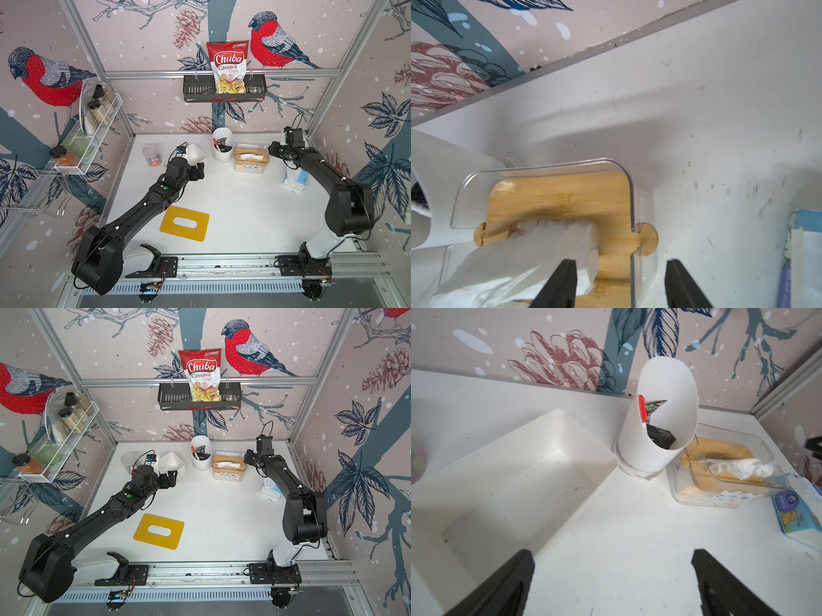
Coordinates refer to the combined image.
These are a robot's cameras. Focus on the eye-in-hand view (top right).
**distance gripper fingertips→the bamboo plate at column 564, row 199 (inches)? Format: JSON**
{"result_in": 4.7}

